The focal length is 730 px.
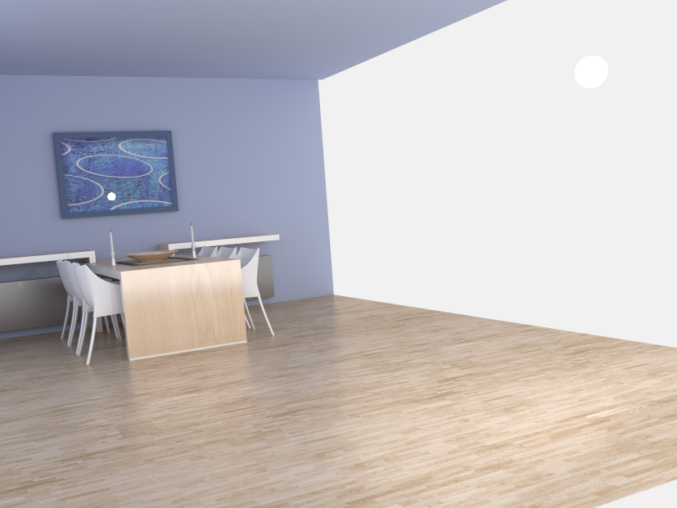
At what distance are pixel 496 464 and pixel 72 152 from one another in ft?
20.2

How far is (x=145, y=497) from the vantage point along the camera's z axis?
285cm

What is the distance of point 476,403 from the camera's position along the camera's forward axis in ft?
12.7

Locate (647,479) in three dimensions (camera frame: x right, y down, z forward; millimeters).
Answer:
(1148, 841, 2701)

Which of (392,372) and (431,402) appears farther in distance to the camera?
(392,372)

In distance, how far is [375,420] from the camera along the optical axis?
3.68 metres

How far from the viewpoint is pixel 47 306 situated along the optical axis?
24.8 ft

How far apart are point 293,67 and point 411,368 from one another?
454cm

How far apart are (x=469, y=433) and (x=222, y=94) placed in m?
6.10

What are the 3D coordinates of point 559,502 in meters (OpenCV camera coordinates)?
(0.78, 0.88, 2.55)

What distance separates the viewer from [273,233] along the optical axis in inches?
348

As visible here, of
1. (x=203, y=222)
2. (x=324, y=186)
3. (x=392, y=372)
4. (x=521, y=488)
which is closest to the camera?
(x=521, y=488)

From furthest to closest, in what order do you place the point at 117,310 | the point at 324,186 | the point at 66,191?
the point at 324,186 → the point at 66,191 → the point at 117,310

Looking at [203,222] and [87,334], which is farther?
[203,222]

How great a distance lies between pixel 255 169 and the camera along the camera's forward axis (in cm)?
871

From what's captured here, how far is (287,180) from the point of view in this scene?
8.90m

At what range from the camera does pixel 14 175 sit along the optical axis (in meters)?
7.47

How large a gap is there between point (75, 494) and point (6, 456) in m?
0.80

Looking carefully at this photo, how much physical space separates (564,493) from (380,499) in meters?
0.67

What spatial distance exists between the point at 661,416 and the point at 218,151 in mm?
6165

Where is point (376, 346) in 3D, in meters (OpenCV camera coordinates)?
(0.29, 0.72, 5.63)

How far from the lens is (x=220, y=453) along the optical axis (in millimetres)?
3331

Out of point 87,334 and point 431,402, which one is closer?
point 431,402
